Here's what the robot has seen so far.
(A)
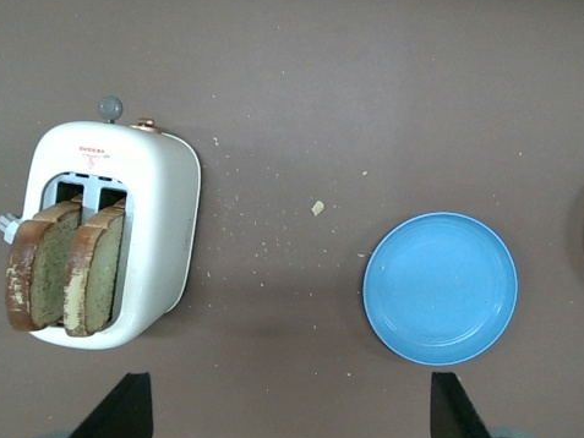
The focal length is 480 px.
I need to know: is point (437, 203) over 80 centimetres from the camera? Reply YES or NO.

NO.

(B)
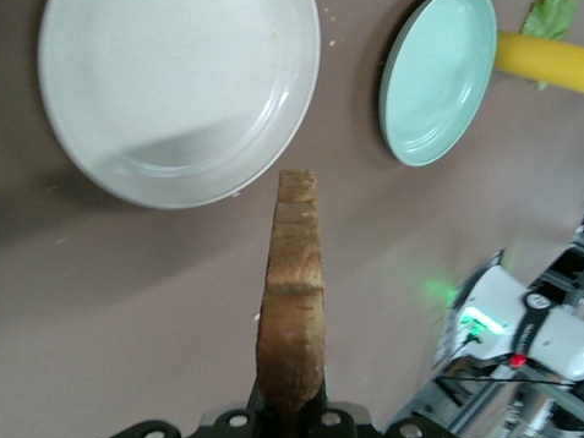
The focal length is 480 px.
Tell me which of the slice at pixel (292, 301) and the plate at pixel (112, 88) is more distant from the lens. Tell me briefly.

Probably the plate.

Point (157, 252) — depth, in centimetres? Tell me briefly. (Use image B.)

Maybe 38.7 centimetres.

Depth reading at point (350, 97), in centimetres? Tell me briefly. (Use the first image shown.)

The camera is 59.8 centimetres from point (350, 97).

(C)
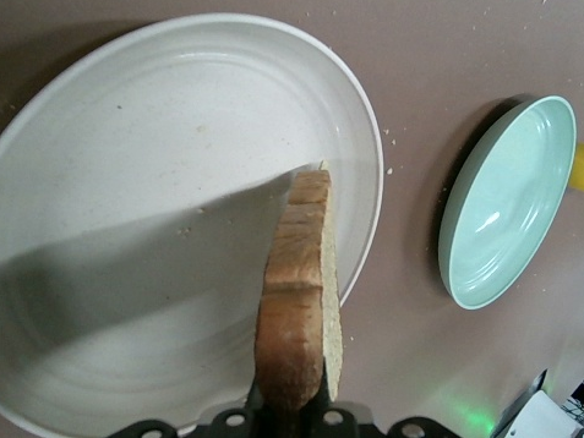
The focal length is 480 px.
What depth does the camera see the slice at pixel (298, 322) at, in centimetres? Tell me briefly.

Roughly 12.3 centimetres from the viewpoint.

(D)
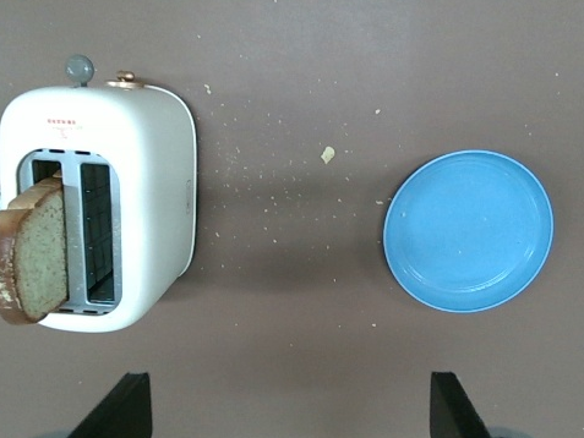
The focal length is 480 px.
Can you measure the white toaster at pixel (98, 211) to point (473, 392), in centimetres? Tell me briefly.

~51.1 centimetres

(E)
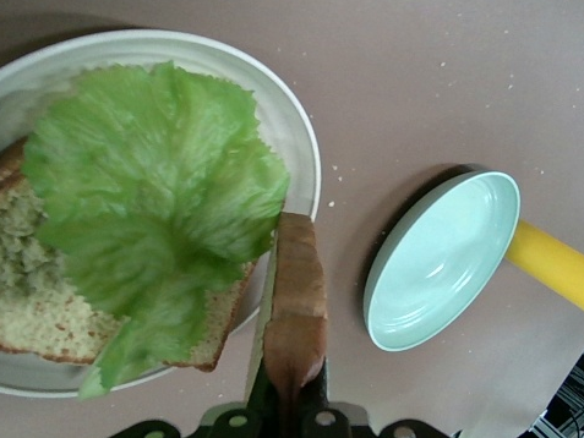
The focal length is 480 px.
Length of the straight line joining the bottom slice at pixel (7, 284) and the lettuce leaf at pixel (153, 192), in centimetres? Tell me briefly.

The distance is about 7.4 centimetres.

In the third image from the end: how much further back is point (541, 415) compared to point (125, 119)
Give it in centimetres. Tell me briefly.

Estimated 60.8 centimetres.

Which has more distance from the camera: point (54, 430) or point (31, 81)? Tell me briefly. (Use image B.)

Point (54, 430) is farther.

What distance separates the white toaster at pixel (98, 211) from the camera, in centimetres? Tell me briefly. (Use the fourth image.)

The white toaster at pixel (98, 211) sits about 44.3 centimetres away.

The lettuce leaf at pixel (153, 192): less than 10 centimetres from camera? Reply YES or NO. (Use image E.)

NO.

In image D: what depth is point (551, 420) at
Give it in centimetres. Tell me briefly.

About 62.3 centimetres from the camera.

